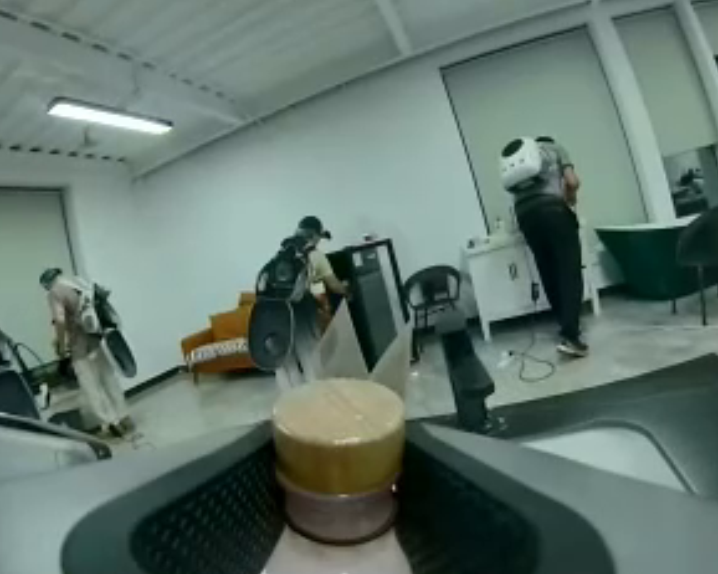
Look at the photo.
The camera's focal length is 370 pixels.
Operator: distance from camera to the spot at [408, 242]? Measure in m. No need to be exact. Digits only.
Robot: 3.6
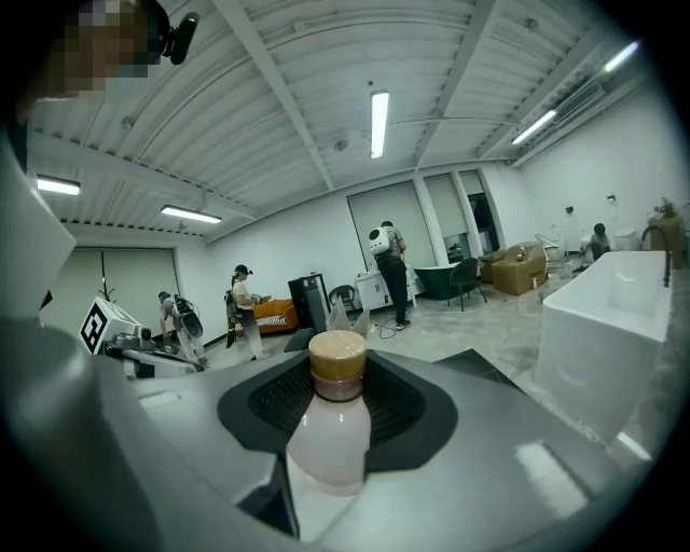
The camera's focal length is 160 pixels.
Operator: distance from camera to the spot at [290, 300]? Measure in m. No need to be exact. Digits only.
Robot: 3.4
